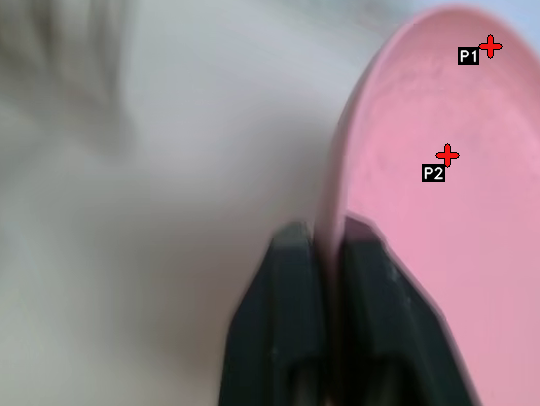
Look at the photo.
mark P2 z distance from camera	15.5 centimetres
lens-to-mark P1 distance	16.2 centimetres
